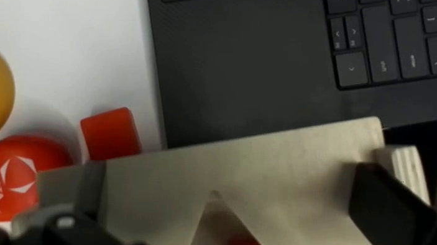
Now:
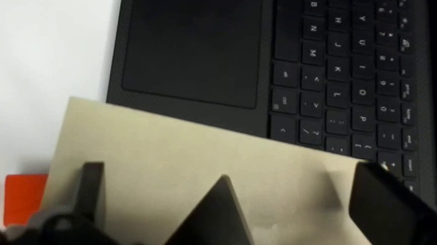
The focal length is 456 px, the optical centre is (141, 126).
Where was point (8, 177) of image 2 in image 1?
[82, 122]
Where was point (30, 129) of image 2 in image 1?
[85, 69]
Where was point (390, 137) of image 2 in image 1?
out of view
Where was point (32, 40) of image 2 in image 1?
out of view
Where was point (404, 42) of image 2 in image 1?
out of view
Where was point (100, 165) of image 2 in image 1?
moved
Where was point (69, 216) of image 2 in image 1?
on the gripper
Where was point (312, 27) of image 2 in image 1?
out of view
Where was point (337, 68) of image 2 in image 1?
out of view
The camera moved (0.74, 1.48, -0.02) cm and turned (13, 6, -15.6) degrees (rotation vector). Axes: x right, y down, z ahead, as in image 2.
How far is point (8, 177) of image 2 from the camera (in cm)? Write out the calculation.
In image 1: (82, 122)
Lens distortion: small
With the camera's turn undone = (82, 122) rotated by (-13, -6, 15.6) degrees = (20, 204)
Disparity in y = 204 - 177 = 27 px
Pixels from centre = 204 - 126 = 78 px
Depth = (focal length * move down - pixels from centre * move ahead) / disparity = (456 * 1.48 - 78 * (-0.02)) / 27 = (674.88 - (-1.56)) / 27 = 676.44 / 27 = 25.1 cm
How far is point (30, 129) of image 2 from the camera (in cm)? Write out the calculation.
In image 1: (85, 69)
Lens distortion: small
With the camera's turn undone = (85, 69) rotated by (-13, -6, 15.6) degrees = (40, 152)
Disparity in y = 152 - 129 = 23 px
Pixels from centre = 152 - 126 = 26 px
Depth = (focal length * move down - pixels from centre * move ahead) / disparity = (456 * 1.48 - 26 * (-0.02)) / 23 = (674.88 - (-0.52)) / 23 = 675.4 / 23 = 29.4 cm
